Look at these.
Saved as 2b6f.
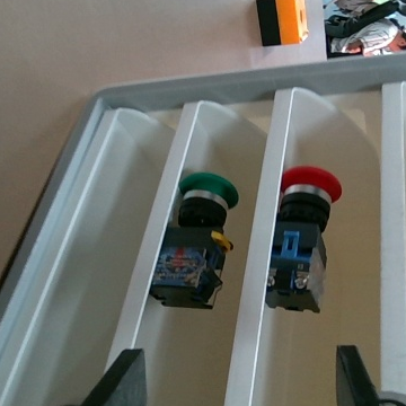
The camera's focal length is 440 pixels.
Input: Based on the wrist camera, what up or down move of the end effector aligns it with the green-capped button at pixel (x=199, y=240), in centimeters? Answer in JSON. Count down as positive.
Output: {"down_cm": -3.2}
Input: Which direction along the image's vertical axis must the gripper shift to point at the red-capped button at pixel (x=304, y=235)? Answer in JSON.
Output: {"value": "up"}
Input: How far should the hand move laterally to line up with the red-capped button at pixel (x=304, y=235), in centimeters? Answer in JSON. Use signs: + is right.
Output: {"right_cm": 2.9}
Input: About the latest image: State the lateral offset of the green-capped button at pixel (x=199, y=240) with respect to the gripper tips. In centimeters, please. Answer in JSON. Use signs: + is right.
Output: {"right_cm": -2.9}
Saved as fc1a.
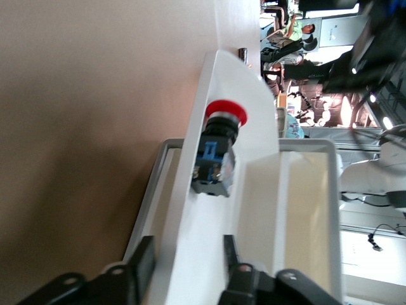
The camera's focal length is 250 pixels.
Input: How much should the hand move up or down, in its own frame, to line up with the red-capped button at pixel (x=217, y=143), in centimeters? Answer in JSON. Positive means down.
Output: {"down_cm": -6.9}
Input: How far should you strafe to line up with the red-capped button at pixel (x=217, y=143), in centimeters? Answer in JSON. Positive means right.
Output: {"right_cm": 2.0}
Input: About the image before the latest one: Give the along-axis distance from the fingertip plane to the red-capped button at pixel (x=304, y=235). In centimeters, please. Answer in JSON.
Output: {"value_cm": 7.5}
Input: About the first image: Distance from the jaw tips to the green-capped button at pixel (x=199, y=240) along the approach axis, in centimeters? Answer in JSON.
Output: {"value_cm": 8.4}
